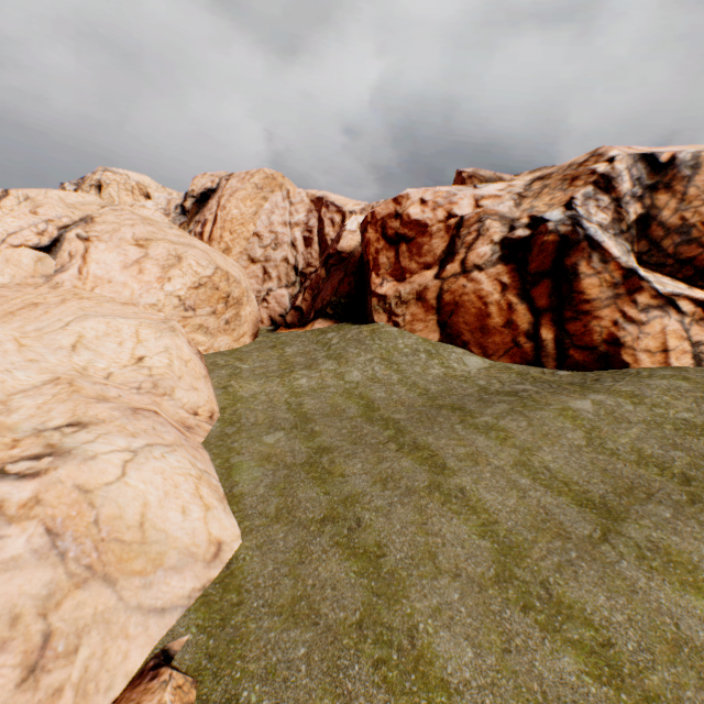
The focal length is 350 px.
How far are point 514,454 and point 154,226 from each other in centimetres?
3120

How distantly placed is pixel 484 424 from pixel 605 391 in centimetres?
621

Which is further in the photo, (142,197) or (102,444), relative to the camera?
(142,197)

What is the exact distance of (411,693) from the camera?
18.0 feet

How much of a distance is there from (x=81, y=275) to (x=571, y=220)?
31.4 meters

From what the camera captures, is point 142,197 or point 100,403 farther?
point 142,197

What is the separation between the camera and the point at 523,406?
14.9 metres

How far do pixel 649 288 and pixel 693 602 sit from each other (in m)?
16.4

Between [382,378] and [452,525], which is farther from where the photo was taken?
[382,378]

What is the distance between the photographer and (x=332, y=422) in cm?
1527

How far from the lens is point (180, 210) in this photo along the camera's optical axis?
74.3 meters

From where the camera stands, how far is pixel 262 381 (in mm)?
19781

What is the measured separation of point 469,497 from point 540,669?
4.15 meters

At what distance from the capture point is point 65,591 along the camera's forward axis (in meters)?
6.21

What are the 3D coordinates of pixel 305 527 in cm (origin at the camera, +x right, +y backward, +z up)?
(-121, -909, -453)

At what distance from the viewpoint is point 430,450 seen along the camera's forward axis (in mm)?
12109

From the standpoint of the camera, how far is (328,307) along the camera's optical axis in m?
33.7

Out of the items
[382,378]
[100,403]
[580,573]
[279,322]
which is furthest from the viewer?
[279,322]

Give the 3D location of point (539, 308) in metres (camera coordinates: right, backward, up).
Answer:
(11.16, -20.95, 2.59)

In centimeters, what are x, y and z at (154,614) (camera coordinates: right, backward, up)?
(-376, -671, -500)

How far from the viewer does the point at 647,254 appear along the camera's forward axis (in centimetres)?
2025

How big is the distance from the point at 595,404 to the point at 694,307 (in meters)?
9.15

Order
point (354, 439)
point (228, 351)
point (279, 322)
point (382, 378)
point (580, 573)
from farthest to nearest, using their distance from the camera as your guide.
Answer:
point (279, 322) → point (228, 351) → point (382, 378) → point (354, 439) → point (580, 573)
